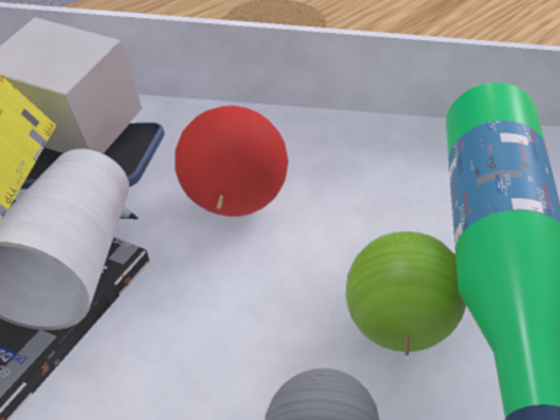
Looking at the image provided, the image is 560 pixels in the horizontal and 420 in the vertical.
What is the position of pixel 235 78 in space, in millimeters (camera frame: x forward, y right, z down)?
(545, -36, -109)

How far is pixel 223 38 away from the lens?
1.708ft

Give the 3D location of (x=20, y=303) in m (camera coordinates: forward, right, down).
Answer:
(0.387, -0.146, 0.053)

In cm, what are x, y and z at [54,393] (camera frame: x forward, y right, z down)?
(36.6, -12.1, 9.9)

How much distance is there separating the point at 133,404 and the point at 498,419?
0.199 m

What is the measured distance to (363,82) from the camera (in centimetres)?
52.9

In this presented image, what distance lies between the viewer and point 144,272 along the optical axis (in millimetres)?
427

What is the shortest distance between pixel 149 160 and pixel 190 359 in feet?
0.480

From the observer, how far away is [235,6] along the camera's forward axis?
0.693 m

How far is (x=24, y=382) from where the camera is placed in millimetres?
359

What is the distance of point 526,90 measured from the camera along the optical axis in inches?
20.11

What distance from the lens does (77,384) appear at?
0.370 m

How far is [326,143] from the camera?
0.519 meters

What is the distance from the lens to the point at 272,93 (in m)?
0.550
